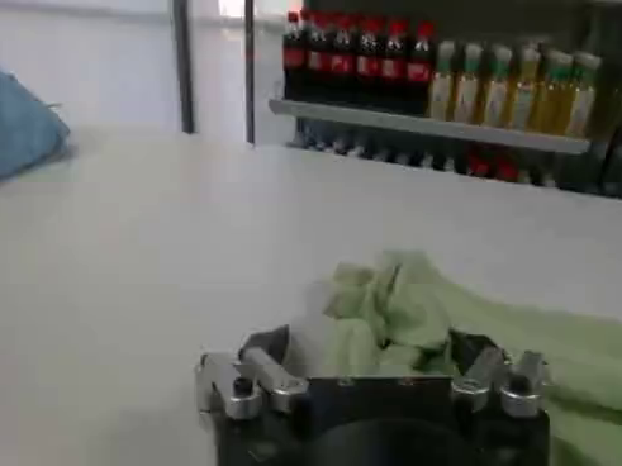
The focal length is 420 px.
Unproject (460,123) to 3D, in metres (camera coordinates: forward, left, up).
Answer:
(1.122, -0.412, 0.301)

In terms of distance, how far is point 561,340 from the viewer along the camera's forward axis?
22.7cm

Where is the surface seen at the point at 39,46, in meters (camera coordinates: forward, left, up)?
(2.150, 1.318, 0.912)

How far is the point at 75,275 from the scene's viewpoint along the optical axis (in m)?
0.271

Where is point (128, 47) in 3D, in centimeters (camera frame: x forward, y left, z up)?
(200.0, 83.7, 85.6)

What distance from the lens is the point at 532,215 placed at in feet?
1.311

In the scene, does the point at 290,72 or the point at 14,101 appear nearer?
the point at 14,101

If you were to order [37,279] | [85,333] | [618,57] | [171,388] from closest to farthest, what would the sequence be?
[171,388] < [85,333] < [37,279] < [618,57]

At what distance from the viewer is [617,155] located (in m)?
0.955

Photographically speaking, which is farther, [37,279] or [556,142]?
[556,142]

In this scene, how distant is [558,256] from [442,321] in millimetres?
175

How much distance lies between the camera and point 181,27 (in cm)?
186.6

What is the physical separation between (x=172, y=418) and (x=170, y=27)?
205.7 cm

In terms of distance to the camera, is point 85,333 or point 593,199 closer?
point 85,333

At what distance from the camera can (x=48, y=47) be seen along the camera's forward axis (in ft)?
7.012

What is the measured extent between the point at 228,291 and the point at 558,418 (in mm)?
191

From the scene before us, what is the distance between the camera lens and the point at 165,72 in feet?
6.518

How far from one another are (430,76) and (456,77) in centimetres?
7.1

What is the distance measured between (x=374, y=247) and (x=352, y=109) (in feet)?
2.997

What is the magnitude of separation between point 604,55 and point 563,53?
10.1 centimetres

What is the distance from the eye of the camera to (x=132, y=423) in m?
0.177

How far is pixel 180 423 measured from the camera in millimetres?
178

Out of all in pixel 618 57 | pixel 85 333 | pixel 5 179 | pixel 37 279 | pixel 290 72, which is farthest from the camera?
pixel 290 72
